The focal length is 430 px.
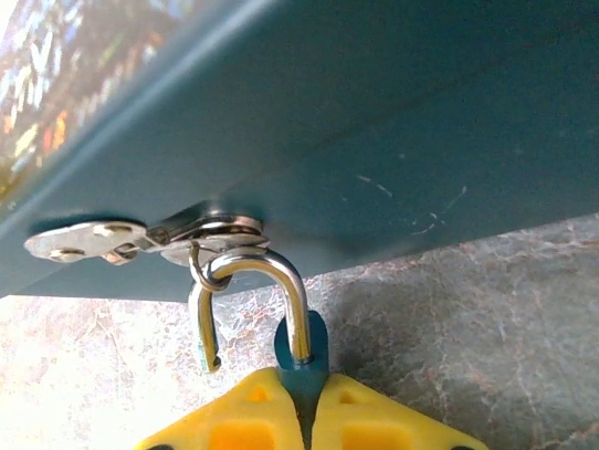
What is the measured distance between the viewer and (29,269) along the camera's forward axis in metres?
0.084

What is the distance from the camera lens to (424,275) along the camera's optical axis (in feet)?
0.309

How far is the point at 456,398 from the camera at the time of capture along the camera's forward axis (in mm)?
84

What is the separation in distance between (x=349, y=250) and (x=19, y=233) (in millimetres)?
61

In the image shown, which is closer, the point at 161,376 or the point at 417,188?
the point at 417,188

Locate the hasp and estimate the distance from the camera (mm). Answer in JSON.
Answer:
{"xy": [140, 238], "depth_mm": 73}

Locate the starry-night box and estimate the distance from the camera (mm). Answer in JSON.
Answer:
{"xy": [451, 118], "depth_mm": 50}

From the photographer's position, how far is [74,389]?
0.215m

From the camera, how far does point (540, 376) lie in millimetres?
75

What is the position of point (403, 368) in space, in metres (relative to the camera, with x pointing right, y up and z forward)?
(0.023, -0.032, 0.094)

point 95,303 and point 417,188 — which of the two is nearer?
point 417,188

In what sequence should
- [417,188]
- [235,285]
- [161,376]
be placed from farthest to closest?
[161,376] → [235,285] → [417,188]

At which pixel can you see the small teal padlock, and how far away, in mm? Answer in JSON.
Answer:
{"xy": [296, 363], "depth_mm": 85}

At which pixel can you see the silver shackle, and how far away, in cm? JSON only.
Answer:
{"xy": [269, 264], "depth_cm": 7.9}

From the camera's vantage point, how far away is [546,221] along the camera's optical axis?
0.078 metres

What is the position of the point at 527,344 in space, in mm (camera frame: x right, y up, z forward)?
(42, -22, 77)

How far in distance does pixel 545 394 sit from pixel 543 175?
0.130ft

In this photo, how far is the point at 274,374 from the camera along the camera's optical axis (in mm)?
89

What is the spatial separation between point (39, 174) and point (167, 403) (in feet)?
0.405

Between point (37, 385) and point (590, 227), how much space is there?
0.289m

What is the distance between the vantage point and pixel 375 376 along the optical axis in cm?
9.8
